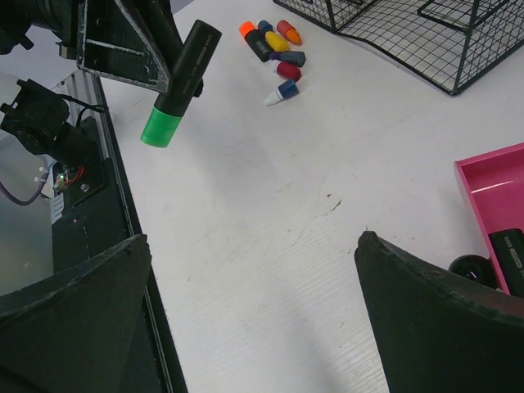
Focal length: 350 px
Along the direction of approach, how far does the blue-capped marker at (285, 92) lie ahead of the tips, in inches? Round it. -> 14 inches
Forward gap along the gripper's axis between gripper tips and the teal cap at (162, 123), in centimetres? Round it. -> 15 centimetres
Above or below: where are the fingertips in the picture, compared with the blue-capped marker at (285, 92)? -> below
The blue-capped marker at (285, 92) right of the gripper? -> yep
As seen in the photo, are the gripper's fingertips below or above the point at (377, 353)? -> above
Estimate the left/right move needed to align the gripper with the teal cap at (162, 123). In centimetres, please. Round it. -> left 7 centimetres
